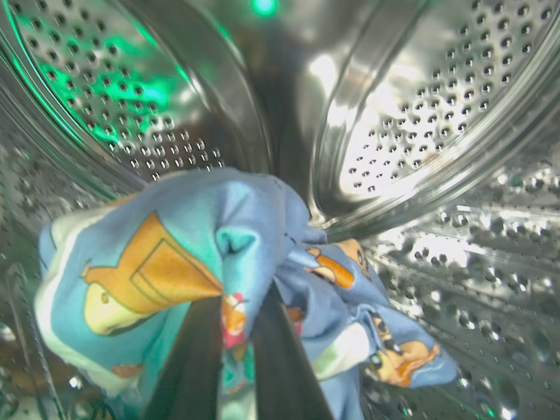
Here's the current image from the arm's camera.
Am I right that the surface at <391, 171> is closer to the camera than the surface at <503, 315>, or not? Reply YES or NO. NO
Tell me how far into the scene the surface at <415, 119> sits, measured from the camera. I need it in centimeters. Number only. 28.8
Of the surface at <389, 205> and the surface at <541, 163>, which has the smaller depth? surface at <541, 163>
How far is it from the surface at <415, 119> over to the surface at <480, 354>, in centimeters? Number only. 20.5
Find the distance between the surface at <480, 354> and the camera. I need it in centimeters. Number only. 22.6
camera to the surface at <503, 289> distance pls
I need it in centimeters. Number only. 24.2
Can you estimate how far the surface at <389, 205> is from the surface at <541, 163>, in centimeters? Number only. 13.3
